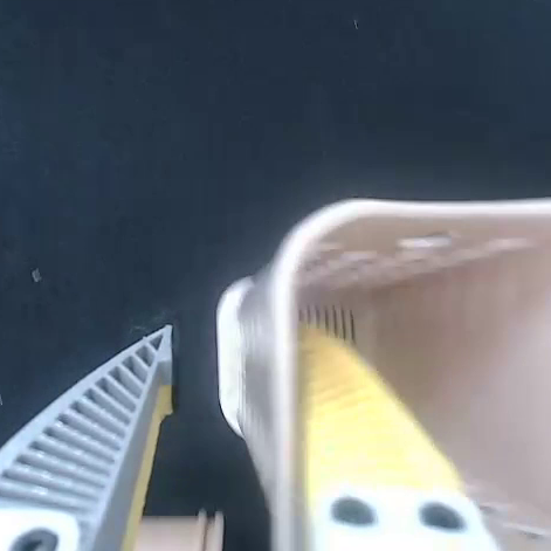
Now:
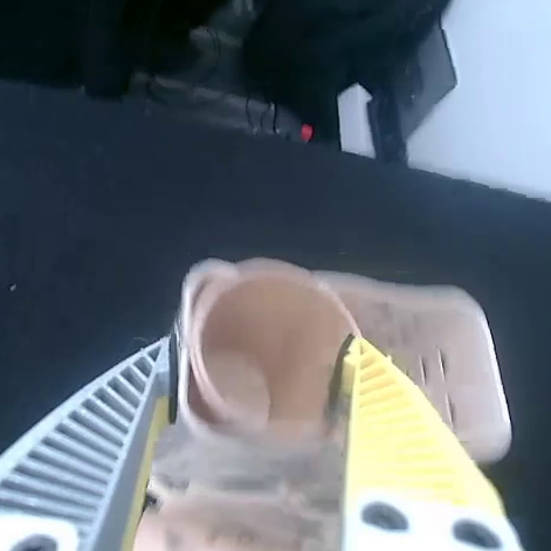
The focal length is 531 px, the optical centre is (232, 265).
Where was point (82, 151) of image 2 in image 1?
[128, 20]
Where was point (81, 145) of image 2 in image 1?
[126, 9]
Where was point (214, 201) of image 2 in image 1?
[344, 94]
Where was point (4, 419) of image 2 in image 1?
hidden
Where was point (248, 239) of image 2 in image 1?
[402, 158]
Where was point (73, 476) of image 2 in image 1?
on the gripper
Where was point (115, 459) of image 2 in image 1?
on the gripper
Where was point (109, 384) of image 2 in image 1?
on the gripper
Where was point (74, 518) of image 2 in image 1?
on the gripper
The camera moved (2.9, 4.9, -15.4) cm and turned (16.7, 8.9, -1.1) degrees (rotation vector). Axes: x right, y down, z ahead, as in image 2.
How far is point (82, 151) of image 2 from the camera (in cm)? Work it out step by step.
Same point in image 1: (128, 20)
Lens distortion: small
Without the rotation = (128, 20) rotated by (-16.7, -8.9, 1.1) degrees = (55, 181)
Disparity in y = 181 − 151 = 30 px
Pixels from centre = 181 − 265 = -84 px
Depth = (focal length × move down − pixels from centre × move ahead) / disparity = (531 × 4.9 − (-84) × (-15.4)) / 30 = (2601.9 − 1293.6) / 30 = 1308.3 / 30 = 43.6 cm
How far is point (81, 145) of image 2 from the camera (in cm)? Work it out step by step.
Same point in image 1: (126, 9)
Lens distortion: small
Without the rotation = (126, 9) rotated by (-16.7, -8.9, 1.1) degrees = (54, 172)
Disparity in x = 54 − 81 = -27 px
Pixels from centre = 54 − 232 = -178 px
Depth = (focal length × move right − pixels from centre × move ahead) / disparity = (531 × 2.9 − (-178) × (-15.4)) / (-27) = (1539.9 − 2741.2) / (-27) = -1201.3 / (-27) = 44.5 cm
